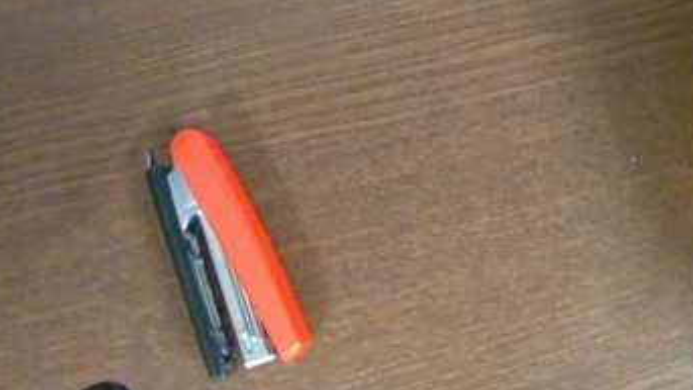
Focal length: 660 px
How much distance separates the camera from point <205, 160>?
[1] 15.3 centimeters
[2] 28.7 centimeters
[2]
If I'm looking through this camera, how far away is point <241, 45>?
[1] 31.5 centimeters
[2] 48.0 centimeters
[1]
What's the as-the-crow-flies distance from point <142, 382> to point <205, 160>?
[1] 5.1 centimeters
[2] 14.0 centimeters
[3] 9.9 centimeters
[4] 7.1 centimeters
[3]
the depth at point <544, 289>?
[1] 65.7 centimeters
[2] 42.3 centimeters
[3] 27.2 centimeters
[3]
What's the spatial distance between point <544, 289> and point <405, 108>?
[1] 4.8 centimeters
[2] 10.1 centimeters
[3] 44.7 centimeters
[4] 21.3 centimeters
[2]
